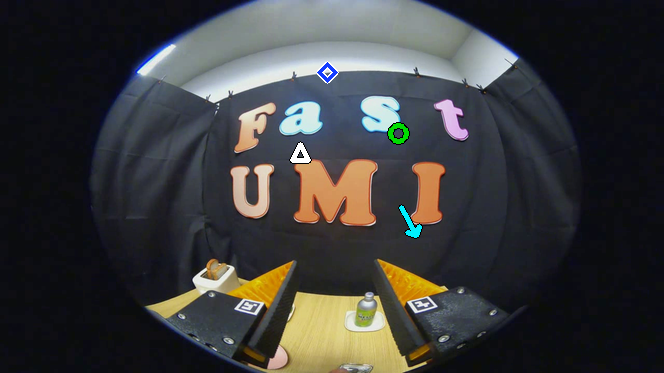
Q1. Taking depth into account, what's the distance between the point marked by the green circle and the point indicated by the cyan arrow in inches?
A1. They're about 21.1 inches apart.

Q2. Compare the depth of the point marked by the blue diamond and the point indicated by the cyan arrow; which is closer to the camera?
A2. Should be the point indicated by the cyan arrow.

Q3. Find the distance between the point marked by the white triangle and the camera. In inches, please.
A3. I'd estimate 30.7 inches.

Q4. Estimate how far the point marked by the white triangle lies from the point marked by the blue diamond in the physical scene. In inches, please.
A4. Roughly 24.8 inches.

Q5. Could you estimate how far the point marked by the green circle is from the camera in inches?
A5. 27.4 inches from the camera.

